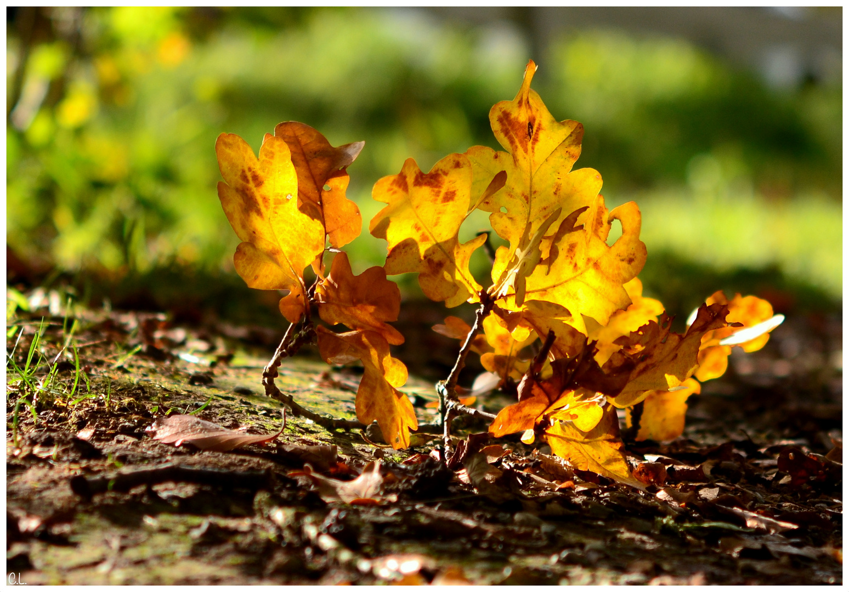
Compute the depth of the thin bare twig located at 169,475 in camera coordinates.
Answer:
Roughly 38.5 cm.
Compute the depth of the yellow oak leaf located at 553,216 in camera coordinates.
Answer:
Roughly 39.1 cm.
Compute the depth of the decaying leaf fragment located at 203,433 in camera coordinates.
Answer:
Roughly 41.2 cm.
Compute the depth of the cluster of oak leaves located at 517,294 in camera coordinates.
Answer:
Roughly 38.7 cm.
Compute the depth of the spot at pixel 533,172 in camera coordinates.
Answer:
Roughly 40.4 cm.
